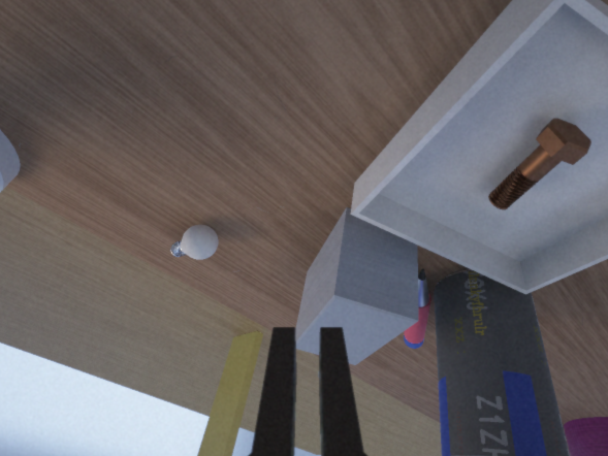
How far are the bulb at (196, 242) and the can at (494, 381) from each other? Use m.
=> 0.204 meters.
How much distance separates the camera from the bulb at (196, 242)? Use m.
=> 0.261 meters.
Guess how far the can at (494, 381) is from the lens. Use m.
=> 0.207 meters.
Distance, the marker at (419, 328) to the bolt at (548, 155)? Use m.
=> 0.188 meters.
Camera-to-marker at (419, 328) range? Use m.
=> 0.309 meters.
Estimate the camera's range to the bolt at (548, 155). Use m.
=> 0.160 meters.
Give the depth of the tray at (503, 136) relative to the camera. Use m.
=> 0.173 meters.
